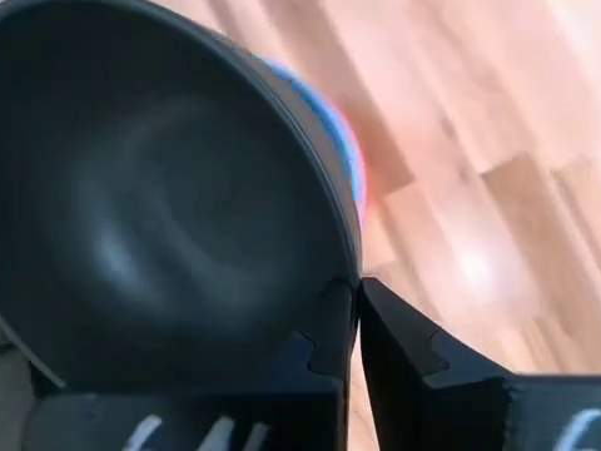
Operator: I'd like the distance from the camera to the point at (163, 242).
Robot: ~170 millimetres
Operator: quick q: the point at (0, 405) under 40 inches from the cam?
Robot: yes
